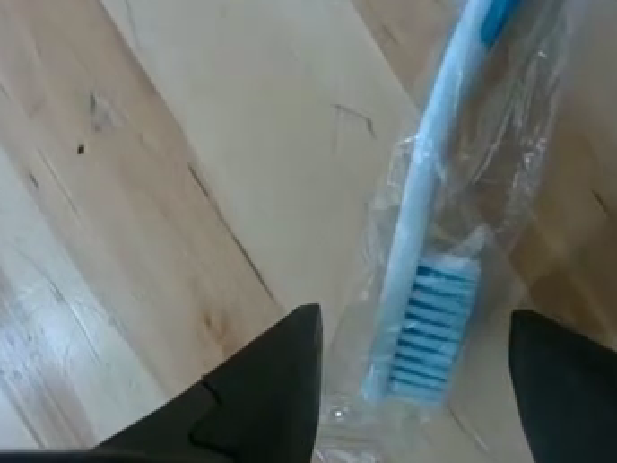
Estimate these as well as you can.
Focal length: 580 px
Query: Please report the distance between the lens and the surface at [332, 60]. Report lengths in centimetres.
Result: Approximately 10.6 centimetres.
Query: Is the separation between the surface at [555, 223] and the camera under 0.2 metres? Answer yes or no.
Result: Yes.
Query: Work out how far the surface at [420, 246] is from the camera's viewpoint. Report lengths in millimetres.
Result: Approximately 102 millimetres.
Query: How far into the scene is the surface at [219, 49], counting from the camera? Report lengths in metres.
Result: Approximately 0.114 metres.
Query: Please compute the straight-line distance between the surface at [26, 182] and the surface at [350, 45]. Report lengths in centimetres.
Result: Approximately 8.3 centimetres.
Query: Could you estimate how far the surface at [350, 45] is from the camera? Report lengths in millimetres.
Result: Approximately 105 millimetres.
